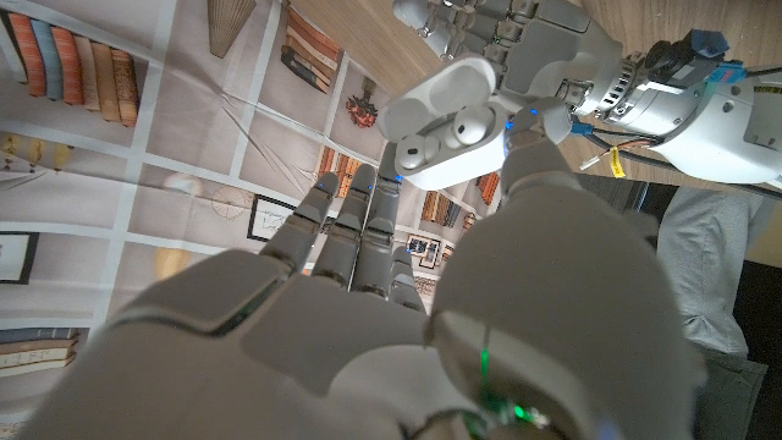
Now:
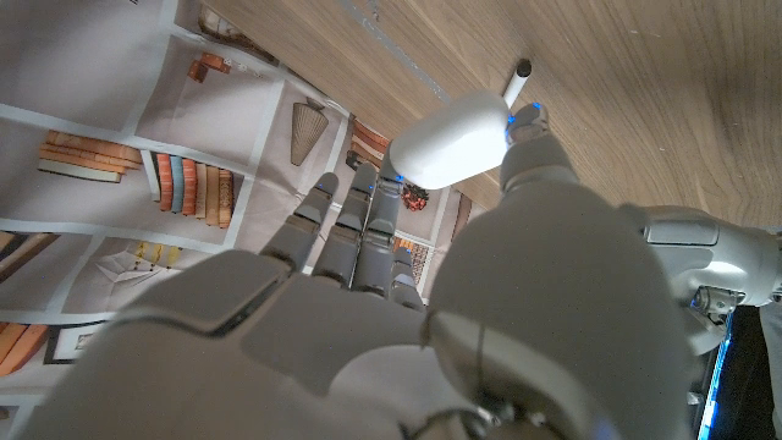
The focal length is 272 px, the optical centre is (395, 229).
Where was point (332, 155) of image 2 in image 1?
[264, 49]
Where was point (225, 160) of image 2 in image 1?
[118, 38]
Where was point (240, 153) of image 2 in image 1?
[138, 31]
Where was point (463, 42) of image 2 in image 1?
out of view
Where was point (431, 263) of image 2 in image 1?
hidden
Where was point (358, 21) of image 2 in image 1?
out of view
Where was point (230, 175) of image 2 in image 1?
[128, 58]
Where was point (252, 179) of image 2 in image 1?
[160, 67]
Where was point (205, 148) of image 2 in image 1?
[87, 17]
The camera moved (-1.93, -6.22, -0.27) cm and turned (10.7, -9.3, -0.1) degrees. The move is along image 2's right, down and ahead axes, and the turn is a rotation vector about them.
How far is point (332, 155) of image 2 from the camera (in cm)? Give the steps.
Same point in image 1: (264, 49)
Lens distortion: small, but non-square pixels can throw off triangulation
Estimated depth ≈ 62.5 cm
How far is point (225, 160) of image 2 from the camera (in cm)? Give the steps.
Same point in image 1: (118, 38)
Lens distortion: small, but non-square pixels can throw off triangulation
Estimated depth ≈ 53.8 cm
